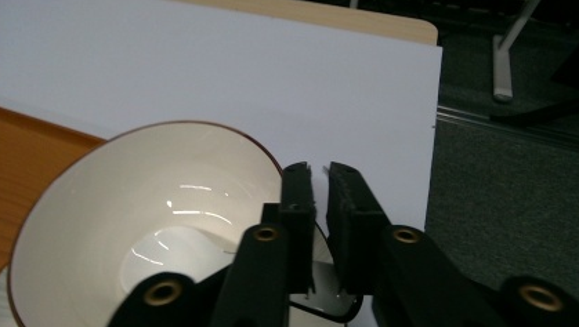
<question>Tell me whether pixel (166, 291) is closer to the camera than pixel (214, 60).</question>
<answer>Yep</answer>
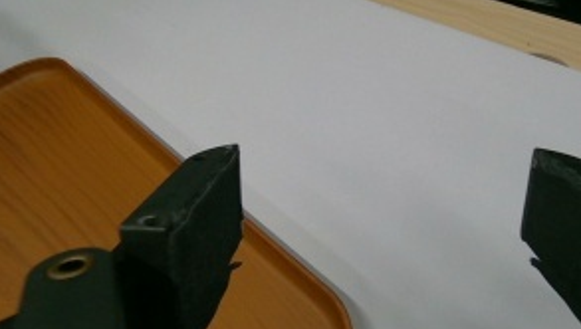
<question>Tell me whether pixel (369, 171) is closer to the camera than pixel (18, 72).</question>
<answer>Yep</answer>
